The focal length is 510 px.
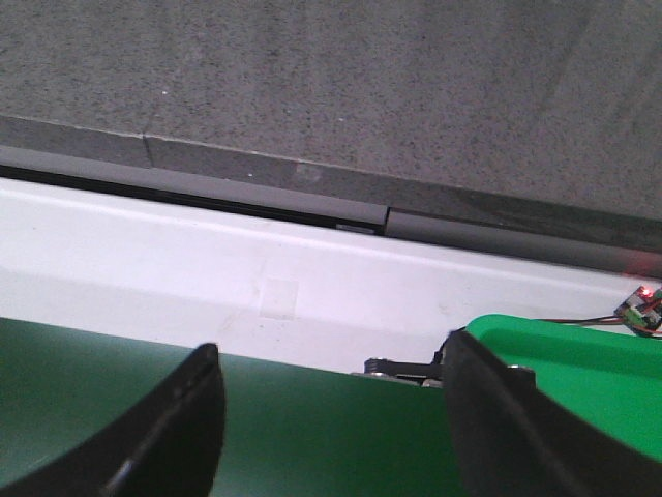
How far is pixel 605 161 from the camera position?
47.6 centimetres

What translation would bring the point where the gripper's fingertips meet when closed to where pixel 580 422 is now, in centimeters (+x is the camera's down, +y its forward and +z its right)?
(-0.4, -4.0, 3.5)

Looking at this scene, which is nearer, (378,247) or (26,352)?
(26,352)

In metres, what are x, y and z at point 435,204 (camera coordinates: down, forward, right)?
(-0.029, 0.456, 0.097)

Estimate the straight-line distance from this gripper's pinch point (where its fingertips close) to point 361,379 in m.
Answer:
0.244

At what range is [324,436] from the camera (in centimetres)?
32.7

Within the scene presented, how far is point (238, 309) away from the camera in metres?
0.450

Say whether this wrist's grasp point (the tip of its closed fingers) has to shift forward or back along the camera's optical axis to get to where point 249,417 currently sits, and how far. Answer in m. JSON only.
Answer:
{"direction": "forward", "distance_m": 0.213}

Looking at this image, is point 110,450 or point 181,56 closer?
point 110,450

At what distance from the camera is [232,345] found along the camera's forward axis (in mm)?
428

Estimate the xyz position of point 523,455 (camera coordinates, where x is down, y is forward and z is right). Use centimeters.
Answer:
(3.1, 7.4, 2.8)

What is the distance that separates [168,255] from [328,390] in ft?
0.727

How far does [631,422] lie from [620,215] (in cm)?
17.0

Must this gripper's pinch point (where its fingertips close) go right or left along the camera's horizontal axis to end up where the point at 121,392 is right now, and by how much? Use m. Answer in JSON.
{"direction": "left", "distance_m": 0.136}

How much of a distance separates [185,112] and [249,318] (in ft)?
0.638

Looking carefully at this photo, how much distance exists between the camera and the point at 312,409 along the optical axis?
336 millimetres

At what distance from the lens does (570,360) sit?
0.440 m

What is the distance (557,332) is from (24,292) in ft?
1.493

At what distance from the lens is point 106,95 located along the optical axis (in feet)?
1.532

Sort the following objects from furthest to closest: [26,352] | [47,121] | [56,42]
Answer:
[56,42] → [47,121] → [26,352]

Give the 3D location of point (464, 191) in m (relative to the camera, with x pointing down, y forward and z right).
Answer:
(-0.039, 0.439, 0.118)

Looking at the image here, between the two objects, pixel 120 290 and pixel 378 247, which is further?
pixel 378 247

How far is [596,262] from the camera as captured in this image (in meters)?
0.510

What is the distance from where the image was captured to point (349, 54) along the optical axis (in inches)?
21.41

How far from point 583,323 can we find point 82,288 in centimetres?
45.1

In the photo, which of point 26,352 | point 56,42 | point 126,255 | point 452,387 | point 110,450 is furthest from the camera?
point 56,42

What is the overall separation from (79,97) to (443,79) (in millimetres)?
353
